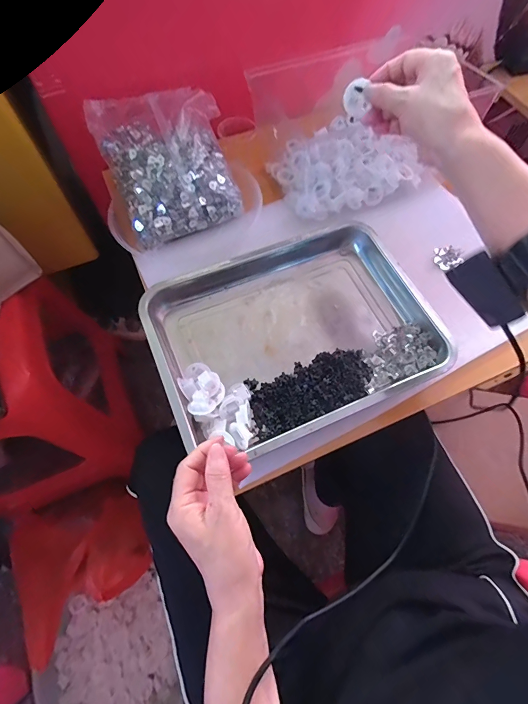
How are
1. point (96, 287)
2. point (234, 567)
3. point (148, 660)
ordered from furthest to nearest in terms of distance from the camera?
point (96, 287) > point (148, 660) > point (234, 567)

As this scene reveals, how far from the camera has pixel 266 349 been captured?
0.499m

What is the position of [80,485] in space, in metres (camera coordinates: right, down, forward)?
(-0.443, 0.322, 0.848)

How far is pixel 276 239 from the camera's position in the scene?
59.6cm

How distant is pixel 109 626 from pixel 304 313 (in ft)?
2.772

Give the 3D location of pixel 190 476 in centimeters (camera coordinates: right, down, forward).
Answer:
(-6.9, 11.6, 32.8)

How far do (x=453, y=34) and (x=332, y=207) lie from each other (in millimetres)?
509

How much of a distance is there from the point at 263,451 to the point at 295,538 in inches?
25.77

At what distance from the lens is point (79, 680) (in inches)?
30.50

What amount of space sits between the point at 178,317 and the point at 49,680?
0.887m

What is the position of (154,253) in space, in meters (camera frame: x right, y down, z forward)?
(-0.175, -0.158, 0.570)

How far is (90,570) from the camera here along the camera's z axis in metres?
0.705

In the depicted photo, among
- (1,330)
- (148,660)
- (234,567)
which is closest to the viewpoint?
(234,567)

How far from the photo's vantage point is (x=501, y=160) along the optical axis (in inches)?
12.75

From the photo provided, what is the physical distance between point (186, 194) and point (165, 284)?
0.159 m

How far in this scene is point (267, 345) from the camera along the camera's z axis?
0.501 metres

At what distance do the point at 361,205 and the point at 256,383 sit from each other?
366 mm

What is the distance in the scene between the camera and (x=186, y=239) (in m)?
0.588

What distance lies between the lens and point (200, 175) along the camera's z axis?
555 mm

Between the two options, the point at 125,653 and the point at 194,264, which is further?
the point at 125,653

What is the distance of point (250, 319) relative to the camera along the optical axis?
0.520 m

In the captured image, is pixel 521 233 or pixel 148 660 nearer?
pixel 521 233

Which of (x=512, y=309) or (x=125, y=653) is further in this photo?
(x=125, y=653)
